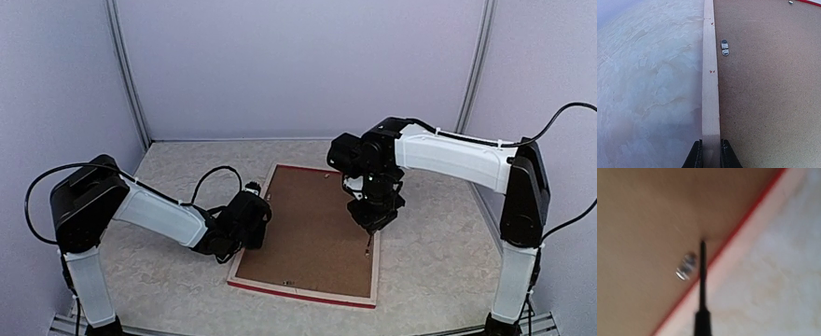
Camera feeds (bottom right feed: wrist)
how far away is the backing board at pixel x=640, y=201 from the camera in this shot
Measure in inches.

around 6 in

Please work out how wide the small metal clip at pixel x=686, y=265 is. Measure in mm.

around 13 mm

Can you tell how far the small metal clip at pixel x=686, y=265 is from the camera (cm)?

around 18 cm

